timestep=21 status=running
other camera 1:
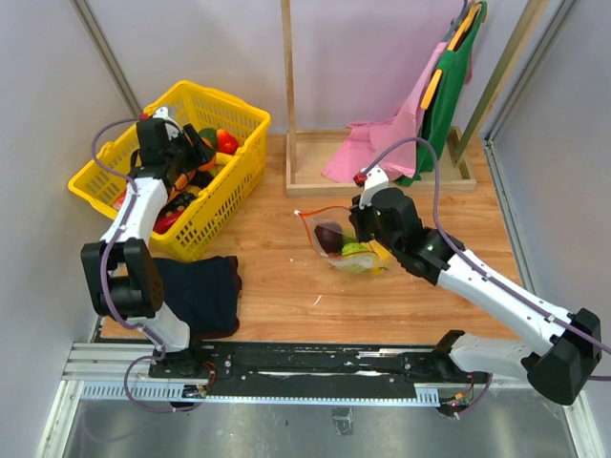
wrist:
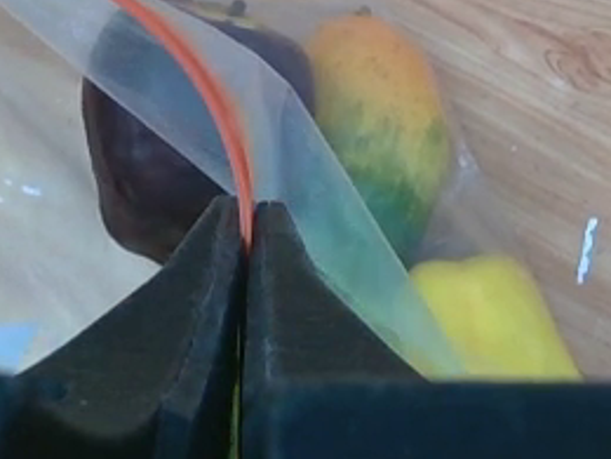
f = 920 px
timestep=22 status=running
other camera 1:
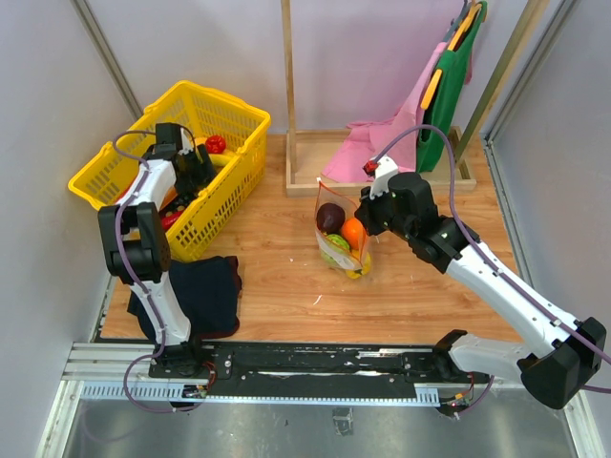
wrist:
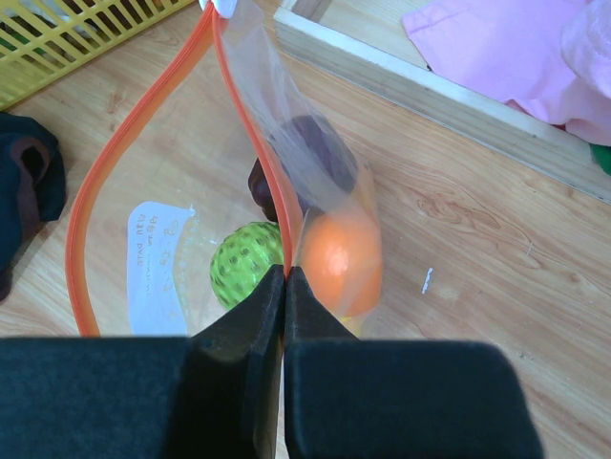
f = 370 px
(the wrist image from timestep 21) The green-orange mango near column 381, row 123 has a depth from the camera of 303 millimetres.
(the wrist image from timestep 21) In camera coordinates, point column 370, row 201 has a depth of 299 millimetres.
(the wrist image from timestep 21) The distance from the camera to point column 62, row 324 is 362 millimetres.
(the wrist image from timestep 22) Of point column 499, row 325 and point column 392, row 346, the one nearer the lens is point column 392, row 346.
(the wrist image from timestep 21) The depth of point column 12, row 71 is 372 millimetres.
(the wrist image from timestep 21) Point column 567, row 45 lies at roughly 368 millimetres from the camera.
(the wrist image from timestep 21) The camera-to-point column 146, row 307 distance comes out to 100 millimetres.
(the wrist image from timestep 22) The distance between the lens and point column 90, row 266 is 401 millimetres.
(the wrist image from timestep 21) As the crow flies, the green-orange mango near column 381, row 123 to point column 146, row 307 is 212 millimetres.
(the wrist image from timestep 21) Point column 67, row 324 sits 362 millimetres from the camera.
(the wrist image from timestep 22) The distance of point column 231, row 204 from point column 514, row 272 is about 291 millimetres.
